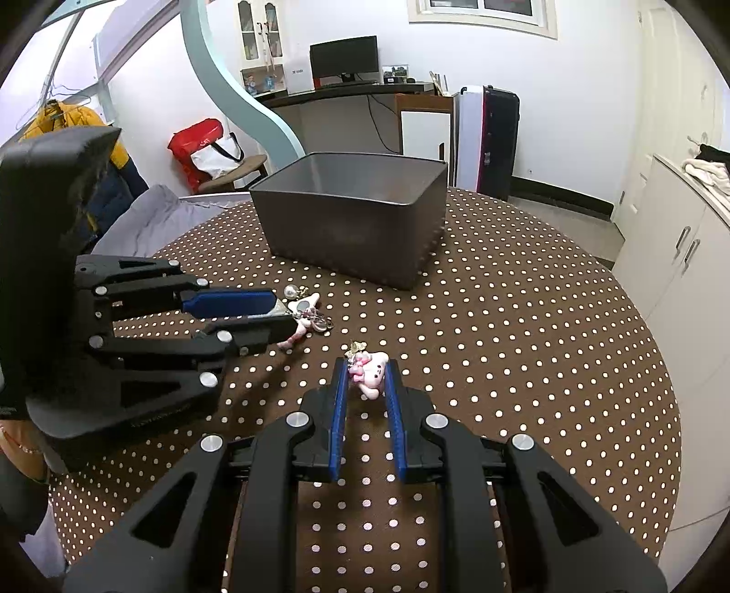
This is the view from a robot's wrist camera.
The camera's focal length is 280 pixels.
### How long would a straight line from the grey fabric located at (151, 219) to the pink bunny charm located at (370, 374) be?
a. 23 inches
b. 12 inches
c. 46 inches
c

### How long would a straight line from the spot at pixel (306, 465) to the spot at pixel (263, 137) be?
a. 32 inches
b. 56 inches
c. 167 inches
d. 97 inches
a

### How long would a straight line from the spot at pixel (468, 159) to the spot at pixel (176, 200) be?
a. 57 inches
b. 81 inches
a

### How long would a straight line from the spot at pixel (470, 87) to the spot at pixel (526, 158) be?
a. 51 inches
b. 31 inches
b

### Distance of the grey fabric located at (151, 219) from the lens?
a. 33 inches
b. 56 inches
a

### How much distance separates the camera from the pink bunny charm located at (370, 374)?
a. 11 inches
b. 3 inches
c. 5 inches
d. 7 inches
c

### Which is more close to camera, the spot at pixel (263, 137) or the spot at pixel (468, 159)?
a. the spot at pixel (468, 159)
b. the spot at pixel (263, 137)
b

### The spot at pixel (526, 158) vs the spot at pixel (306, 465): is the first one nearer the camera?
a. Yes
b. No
b

